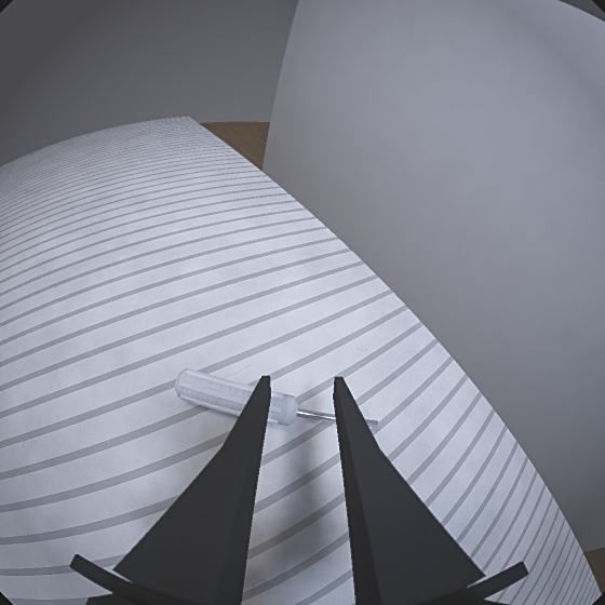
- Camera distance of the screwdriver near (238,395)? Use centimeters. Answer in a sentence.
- The distance between the camera and the screwdriver near (238,395) comes out to 13.9cm.
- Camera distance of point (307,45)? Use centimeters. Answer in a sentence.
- The distance between the camera and point (307,45) comes out to 56.9cm.
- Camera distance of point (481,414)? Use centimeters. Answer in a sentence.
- The distance between the camera and point (481,414) comes out to 18.2cm.
